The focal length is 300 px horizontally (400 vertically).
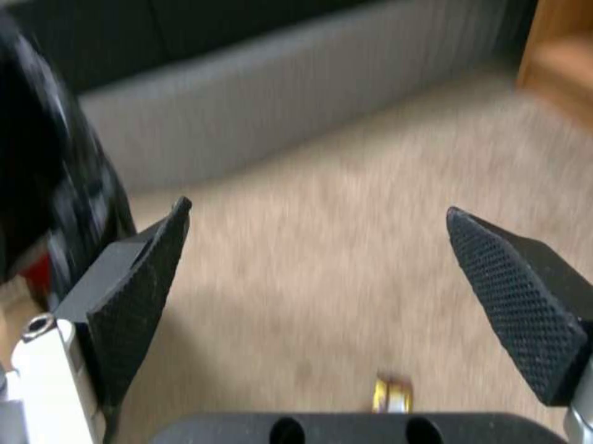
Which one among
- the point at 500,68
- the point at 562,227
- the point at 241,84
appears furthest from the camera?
the point at 500,68

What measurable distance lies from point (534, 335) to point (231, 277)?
0.442 m

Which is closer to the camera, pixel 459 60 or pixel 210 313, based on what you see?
pixel 210 313

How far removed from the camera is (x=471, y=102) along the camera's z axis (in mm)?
602

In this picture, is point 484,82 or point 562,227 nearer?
point 562,227

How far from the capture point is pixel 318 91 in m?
0.584

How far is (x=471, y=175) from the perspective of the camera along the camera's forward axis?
49.6 cm

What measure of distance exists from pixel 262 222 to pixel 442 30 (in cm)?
48.3

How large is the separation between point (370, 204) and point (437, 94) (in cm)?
28.7

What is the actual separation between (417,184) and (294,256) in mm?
226

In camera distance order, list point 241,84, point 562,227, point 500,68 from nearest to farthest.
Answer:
point 562,227
point 241,84
point 500,68

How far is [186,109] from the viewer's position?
0.524 metres

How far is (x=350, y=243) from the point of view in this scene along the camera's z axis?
0.466 m

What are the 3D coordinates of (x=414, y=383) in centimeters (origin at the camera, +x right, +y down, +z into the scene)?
(13.9, 14.7, 35.8)

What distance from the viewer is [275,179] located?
57.8 centimetres

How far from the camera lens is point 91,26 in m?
0.456

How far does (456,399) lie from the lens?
0.343 m

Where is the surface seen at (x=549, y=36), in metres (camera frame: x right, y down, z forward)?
(0.495, -0.271, 0.586)

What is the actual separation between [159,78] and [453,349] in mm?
542

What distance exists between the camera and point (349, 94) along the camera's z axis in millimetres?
616

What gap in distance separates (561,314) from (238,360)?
15.48 inches

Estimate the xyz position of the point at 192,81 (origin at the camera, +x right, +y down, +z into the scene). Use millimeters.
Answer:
(-177, -175, 503)

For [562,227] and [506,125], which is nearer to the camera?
[562,227]
